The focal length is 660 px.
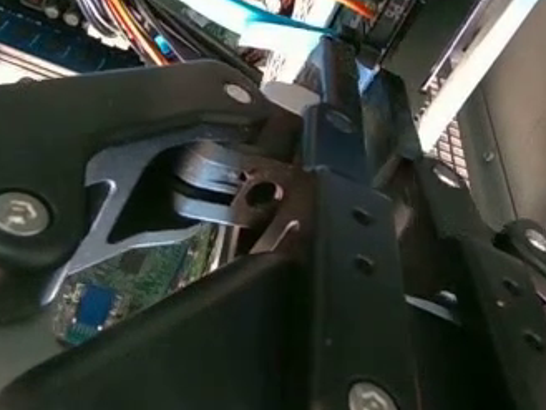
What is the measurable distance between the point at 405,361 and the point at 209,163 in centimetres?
5.0

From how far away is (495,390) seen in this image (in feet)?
0.258

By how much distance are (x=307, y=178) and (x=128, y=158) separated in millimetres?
27

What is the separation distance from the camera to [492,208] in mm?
242

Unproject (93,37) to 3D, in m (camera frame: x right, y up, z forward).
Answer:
(-0.086, 0.081, 0.313)

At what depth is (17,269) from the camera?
0.071m

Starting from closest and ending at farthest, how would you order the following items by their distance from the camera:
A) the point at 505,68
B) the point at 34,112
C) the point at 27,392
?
the point at 27,392 → the point at 34,112 → the point at 505,68

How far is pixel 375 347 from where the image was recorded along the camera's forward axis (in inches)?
2.89

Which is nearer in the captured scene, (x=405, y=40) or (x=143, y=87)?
(x=143, y=87)

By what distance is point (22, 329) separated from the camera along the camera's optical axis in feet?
0.246

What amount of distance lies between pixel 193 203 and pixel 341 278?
0.039m

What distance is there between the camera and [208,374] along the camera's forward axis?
0.234 ft

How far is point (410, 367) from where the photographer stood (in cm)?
7.3

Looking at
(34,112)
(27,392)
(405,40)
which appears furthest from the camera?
(405,40)

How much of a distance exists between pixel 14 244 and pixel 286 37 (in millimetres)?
102

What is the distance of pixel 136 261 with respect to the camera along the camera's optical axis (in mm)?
427

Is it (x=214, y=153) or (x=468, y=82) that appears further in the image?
(x=468, y=82)

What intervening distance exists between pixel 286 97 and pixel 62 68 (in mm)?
195

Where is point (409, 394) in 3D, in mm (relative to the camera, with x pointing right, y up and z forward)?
(14, -19, 70)

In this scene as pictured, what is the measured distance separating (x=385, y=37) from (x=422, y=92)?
24mm

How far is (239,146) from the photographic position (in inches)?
4.36

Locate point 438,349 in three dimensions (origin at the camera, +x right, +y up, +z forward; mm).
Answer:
(22, -19, 87)

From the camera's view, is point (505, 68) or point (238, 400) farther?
point (505, 68)
